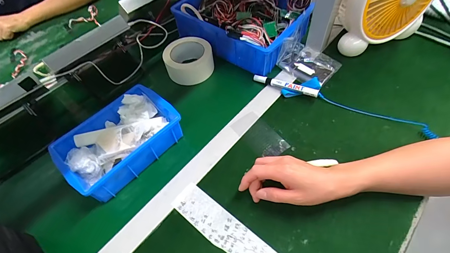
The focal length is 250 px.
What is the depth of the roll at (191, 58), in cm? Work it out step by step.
Opposite edges: (163, 61), (213, 61)
True span ≈ 12.0 cm
Span in the image = 213 − 163 = 50 px
Distance = focal length × true span ÷ span in the image = 250 × 12.0 ÷ 50 = 60.0 cm
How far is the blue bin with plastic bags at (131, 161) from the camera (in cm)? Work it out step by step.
Opposite edges: (66, 182), (173, 106)
True span ≈ 24.1 cm
Span in the image = √((173 − 66)² + (182 − 106)²) = 131 px
Distance = focal length × true span ÷ span in the image = 250 × 24.1 ÷ 131 = 46.0 cm
